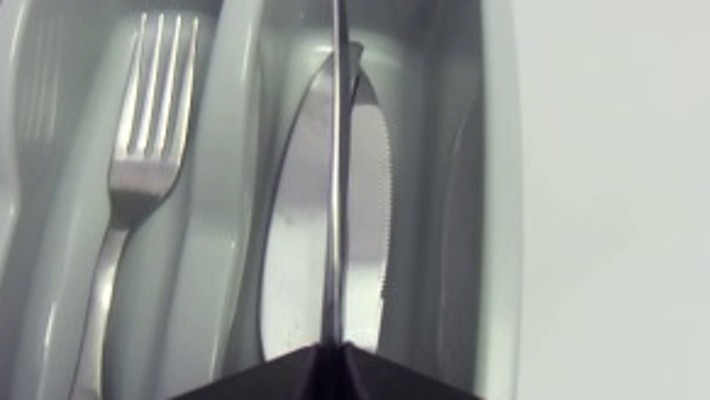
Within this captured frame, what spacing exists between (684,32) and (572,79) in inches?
3.37

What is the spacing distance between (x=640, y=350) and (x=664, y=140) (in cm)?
8.7

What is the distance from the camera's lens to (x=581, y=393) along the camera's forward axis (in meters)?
0.156

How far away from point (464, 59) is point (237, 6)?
60 mm

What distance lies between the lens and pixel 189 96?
6.40 inches

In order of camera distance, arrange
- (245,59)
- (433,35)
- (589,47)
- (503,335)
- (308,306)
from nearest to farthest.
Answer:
(503,335) < (245,59) < (308,306) < (433,35) < (589,47)

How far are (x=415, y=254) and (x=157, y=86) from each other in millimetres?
94

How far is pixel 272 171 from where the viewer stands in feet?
0.550

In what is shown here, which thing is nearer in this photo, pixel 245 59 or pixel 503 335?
pixel 503 335

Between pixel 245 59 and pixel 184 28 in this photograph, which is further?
pixel 184 28

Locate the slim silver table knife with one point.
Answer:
[340, 123]

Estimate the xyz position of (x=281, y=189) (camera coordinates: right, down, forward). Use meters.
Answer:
(-0.021, -0.003, 0.162)

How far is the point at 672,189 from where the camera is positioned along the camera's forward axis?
190 millimetres

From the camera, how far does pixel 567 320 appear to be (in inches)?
6.50

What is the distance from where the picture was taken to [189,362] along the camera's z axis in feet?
0.403

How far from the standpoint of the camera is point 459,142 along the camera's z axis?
13.5 centimetres

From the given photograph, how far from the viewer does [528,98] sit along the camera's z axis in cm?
19.6

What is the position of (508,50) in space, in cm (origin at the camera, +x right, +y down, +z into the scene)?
(3.8, -3.7, 12.9)
